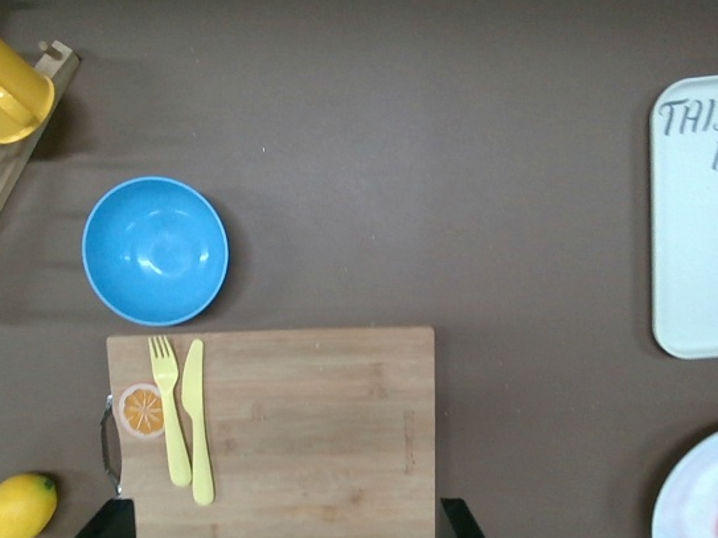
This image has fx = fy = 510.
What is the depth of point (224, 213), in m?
0.511
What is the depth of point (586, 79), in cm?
48.3
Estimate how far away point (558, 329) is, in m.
0.513
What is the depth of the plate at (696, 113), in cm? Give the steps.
Physical span ≈ 26.8 cm
Opposite edges: (694, 78), (694, 357)
Apparent span = 357 - 78 = 279 px
Depth = focal length · physical span / apparent span = 510 · 26.8 / 279 = 49.0 cm
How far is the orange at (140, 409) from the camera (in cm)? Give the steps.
Physical span ≈ 5.6 cm
Opposite edges: (140, 384), (140, 436)
Apparent span = 436 - 384 = 52 px
Depth = focal length · physical span / apparent span = 510 · 5.6 / 52 = 54.9 cm
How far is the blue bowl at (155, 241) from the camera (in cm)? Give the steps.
Physical span ≈ 13.6 cm
Opposite edges: (101, 198), (208, 304)
Apparent span = √((208 - 101)² + (304 - 198)²) = 151 px
Depth = focal length · physical span / apparent span = 510 · 13.6 / 151 = 45.9 cm
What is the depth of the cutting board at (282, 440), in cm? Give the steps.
Physical span ≈ 32.3 cm
Opposite edges: (119, 440), (434, 440)
Apparent span = 434 - 119 = 315 px
Depth = focal length · physical span / apparent span = 510 · 32.3 / 315 = 52.3 cm
